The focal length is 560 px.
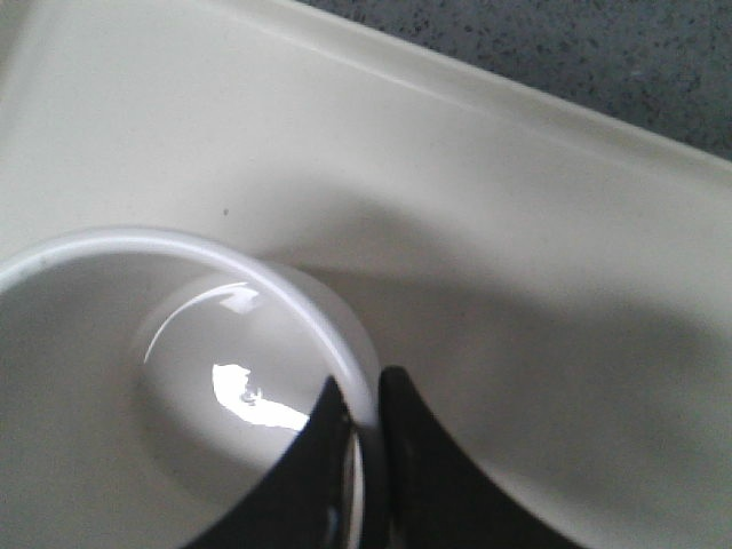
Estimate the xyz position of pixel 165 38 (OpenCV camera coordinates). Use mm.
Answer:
(-69, -78, 198)

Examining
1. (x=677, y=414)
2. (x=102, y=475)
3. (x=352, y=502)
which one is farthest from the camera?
(x=677, y=414)

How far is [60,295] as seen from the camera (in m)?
0.122

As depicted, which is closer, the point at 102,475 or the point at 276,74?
the point at 102,475

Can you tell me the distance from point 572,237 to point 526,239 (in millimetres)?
14

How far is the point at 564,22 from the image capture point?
189 millimetres

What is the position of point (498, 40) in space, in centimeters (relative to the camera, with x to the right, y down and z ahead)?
(4.6, -7.4, 19.0)

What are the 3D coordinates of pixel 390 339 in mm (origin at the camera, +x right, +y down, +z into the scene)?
(9, 26, 185)

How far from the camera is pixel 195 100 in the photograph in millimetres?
195

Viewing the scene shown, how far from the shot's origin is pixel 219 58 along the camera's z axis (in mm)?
195

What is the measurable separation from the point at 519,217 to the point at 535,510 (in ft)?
0.305

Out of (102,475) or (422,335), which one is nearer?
(102,475)

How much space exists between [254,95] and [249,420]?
4.23 inches

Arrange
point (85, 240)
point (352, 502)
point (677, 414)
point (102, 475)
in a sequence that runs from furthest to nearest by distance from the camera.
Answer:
point (677, 414), point (102, 475), point (85, 240), point (352, 502)

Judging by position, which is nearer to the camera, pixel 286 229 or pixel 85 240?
pixel 85 240

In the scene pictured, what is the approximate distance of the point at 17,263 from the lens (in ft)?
0.342

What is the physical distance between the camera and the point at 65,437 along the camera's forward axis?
0.466 ft

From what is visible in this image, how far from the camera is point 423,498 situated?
0.070 m

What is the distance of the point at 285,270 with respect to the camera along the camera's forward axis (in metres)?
0.185

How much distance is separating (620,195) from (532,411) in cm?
7.5

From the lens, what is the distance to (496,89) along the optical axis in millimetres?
180

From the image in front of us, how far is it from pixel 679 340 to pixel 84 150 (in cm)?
20.7

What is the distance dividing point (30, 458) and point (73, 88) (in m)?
0.129
